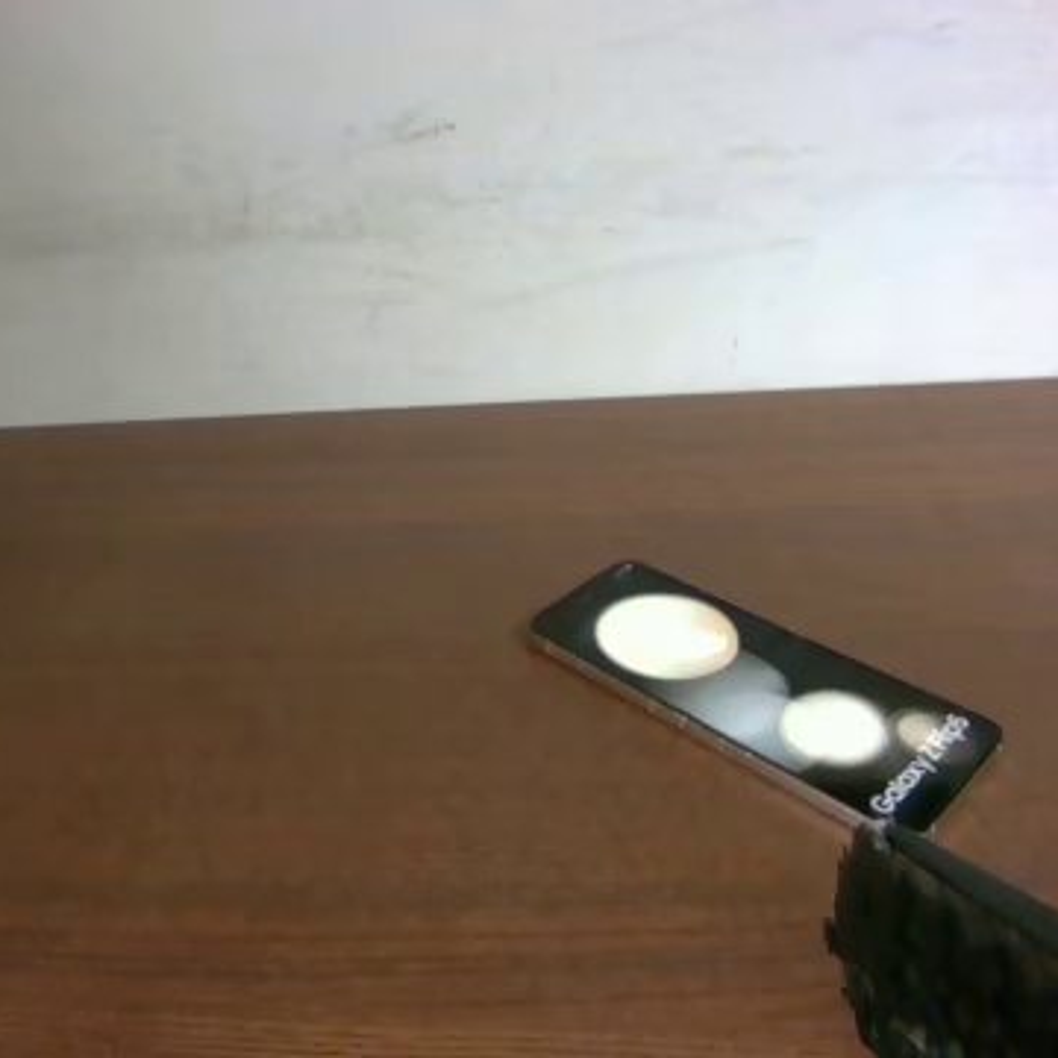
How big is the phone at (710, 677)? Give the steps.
True size: about 17.0 cm
Endpoints: (552, 606), (963, 790)
Apparent size = sqrt((963 - 552)^2 + (790 - 606)^2) = 450 px
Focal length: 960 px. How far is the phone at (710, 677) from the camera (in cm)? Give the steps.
Depth = focal length * true size / apparent size = 960 * 17.0 / 450 = 36.3 cm
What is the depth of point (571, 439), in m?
0.576
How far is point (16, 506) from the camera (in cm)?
57.1
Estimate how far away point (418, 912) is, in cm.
30.0
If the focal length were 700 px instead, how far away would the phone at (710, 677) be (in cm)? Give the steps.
Depth = focal length * true size / apparent size = 700 * 17.0 / 450 = 26.4 cm
